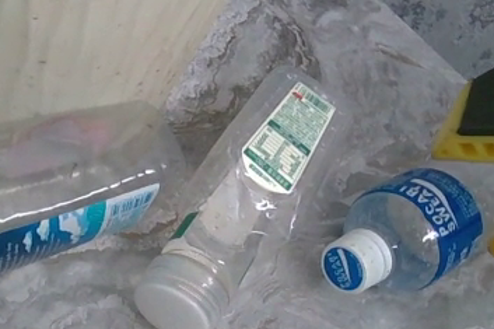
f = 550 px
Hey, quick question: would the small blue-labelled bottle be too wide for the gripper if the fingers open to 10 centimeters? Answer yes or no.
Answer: No
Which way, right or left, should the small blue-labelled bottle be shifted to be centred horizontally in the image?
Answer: Left
